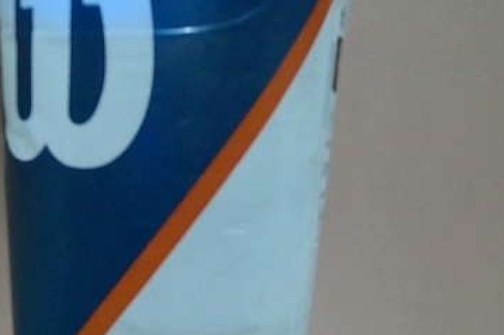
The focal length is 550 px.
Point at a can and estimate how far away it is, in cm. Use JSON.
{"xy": [178, 227], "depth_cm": 8.1}
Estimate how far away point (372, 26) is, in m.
0.26
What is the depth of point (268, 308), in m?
0.09
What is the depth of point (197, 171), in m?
0.08
